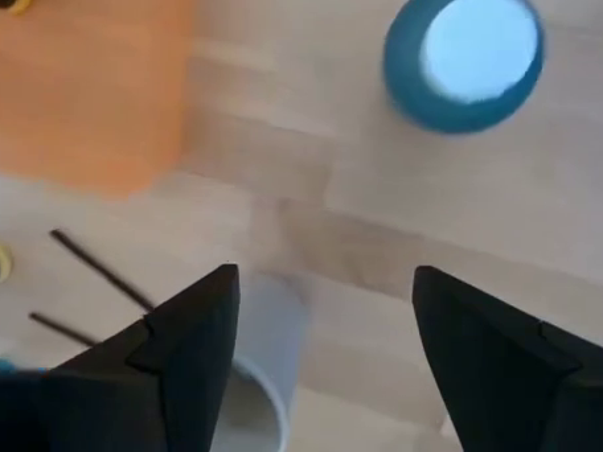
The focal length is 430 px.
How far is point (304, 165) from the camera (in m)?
0.291
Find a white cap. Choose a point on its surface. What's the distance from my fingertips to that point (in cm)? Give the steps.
Where the fingertips would meet: at (331, 284), depth ≈ 10.9 cm
White cap: at (482, 37), depth ≈ 11.1 cm
Forward = object depth - fingertip depth = 11.1 - 10.9 = 0.2 cm
Right of the fingertips ≈ 3.9 cm
Down from the fingertips ≈ -6.4 cm
Distance = sqrt(forward^2 + right^2 + down^2) = sqrt(0.2^2 + 3.9^2 + (-6.4)^2) = 7.5 cm
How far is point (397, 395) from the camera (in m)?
0.313
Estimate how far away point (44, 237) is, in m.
0.349
